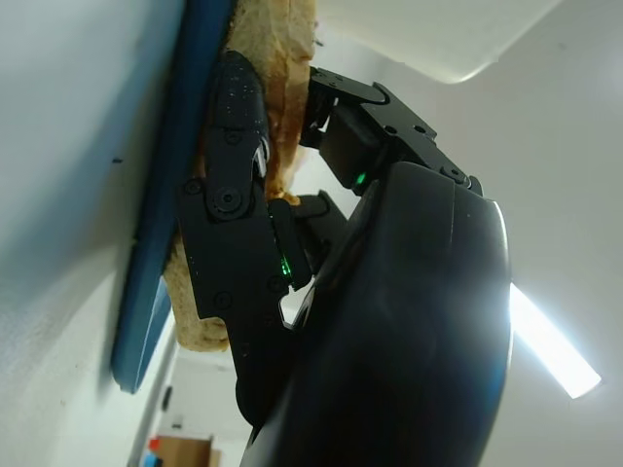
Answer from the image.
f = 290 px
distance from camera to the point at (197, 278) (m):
0.072
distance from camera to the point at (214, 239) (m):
0.074
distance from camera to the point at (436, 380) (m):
0.053
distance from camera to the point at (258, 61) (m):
0.095
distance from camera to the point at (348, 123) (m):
0.103
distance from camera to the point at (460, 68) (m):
0.190
